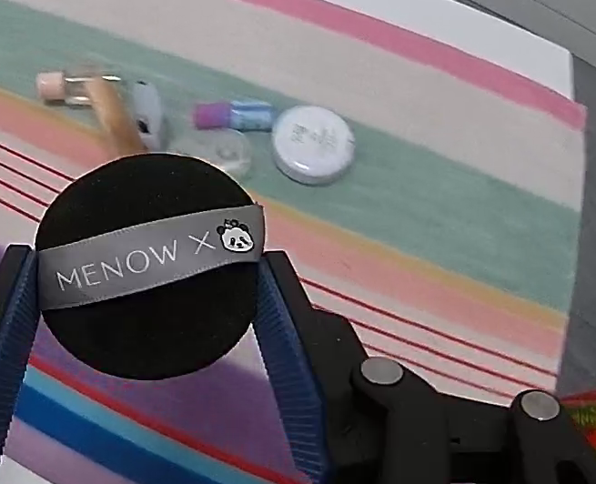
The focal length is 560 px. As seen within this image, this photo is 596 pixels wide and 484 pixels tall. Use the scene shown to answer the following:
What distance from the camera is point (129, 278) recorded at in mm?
107

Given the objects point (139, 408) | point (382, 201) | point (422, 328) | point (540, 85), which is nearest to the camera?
point (139, 408)

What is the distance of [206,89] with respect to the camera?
39.5cm

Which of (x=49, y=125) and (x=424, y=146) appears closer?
(x=49, y=125)

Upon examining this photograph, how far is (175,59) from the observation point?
0.401 m

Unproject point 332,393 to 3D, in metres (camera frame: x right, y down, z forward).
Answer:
(0.006, 0.023, 0.083)

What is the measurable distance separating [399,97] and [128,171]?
337 millimetres

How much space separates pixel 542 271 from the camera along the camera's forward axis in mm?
383

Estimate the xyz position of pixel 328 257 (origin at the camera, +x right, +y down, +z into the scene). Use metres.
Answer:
(0.019, 0.010, 0.361)

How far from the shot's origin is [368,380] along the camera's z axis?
0.084 metres

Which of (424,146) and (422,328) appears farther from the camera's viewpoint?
(424,146)

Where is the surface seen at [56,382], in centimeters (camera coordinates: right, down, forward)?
(-13.3, 8.7, 29.8)

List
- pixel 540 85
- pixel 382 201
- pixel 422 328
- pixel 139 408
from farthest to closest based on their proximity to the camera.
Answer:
1. pixel 540 85
2. pixel 382 201
3. pixel 422 328
4. pixel 139 408

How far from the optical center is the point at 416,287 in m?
0.362

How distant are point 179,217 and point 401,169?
0.303 metres

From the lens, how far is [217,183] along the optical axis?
12.2 centimetres

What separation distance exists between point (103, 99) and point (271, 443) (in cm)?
22.5

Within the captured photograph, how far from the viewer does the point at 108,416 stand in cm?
29.8

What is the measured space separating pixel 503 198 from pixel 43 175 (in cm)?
33.0

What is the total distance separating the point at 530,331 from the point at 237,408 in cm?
20.1

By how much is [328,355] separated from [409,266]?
11.22 inches

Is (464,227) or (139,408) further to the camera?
(464,227)

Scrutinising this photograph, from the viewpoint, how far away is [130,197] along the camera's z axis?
0.117 metres
